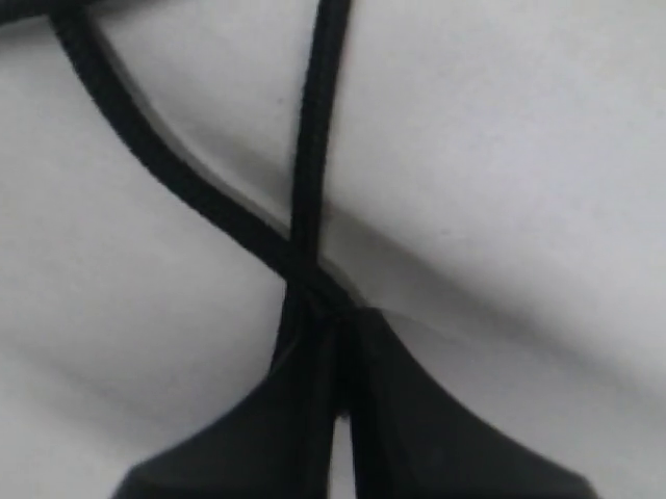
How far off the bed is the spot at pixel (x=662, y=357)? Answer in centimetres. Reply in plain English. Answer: The spot at pixel (x=662, y=357) is 0 centimeters above the bed.
